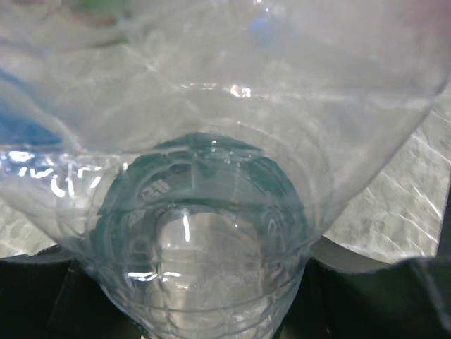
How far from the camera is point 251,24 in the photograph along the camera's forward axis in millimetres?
312

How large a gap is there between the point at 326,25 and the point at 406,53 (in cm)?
8.9

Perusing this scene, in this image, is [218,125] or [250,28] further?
[250,28]

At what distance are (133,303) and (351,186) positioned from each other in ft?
0.67

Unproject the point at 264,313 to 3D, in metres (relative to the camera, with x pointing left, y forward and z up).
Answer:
(-0.013, 0.091, -0.047)

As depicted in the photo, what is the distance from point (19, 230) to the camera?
9.48 inches

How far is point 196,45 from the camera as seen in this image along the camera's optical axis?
305mm

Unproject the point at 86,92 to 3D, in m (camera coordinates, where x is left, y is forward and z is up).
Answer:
(0.147, 0.293, 0.085)

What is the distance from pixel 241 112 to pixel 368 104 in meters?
0.12

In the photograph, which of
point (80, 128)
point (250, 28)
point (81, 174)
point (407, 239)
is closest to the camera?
point (407, 239)

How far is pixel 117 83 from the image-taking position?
0.29 m

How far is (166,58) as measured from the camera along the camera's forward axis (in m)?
0.30

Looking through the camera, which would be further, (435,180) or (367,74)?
(367,74)

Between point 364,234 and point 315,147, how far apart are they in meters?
0.08

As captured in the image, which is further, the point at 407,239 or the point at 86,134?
the point at 86,134

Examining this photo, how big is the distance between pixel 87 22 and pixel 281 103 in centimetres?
24.8

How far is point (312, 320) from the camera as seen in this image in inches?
3.06

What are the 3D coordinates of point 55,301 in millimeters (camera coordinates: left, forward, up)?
(41, 67, -32)

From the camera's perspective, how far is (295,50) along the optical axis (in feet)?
0.97

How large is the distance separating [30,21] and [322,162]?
0.37m

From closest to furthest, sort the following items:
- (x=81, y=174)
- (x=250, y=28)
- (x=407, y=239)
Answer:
1. (x=407, y=239)
2. (x=81, y=174)
3. (x=250, y=28)

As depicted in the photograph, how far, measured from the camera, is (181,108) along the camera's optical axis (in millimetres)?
274

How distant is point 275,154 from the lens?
247mm
